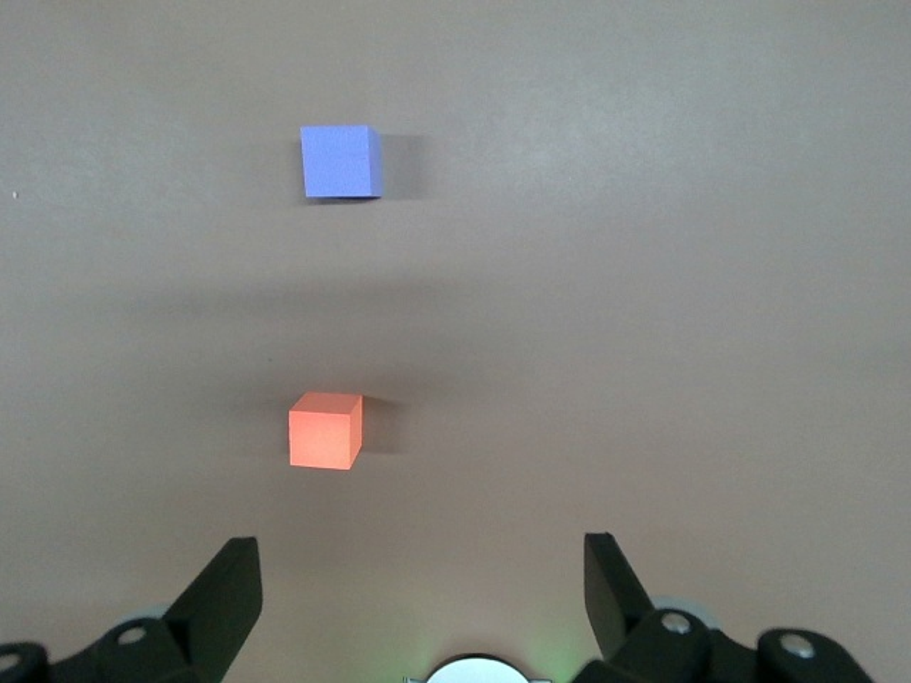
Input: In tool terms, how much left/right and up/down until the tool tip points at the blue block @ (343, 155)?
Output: Left 3 inches, up 7 inches
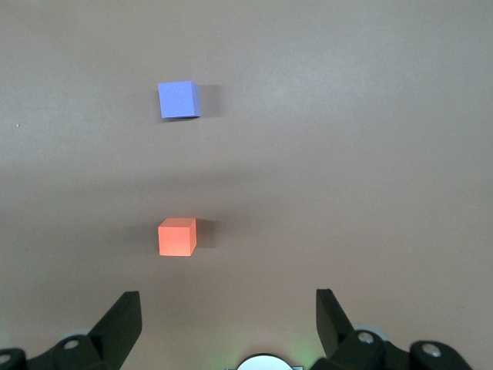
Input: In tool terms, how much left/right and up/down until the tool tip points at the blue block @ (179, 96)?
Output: Left 4 inches, up 7 inches
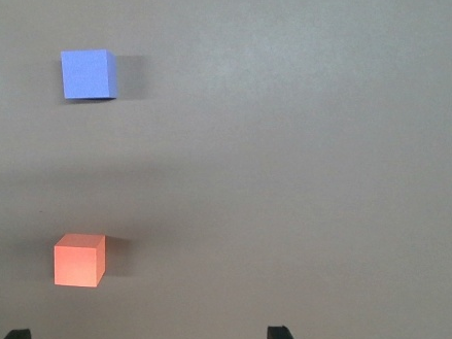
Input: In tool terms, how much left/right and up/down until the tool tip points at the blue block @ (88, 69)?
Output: Left 4 inches, up 7 inches
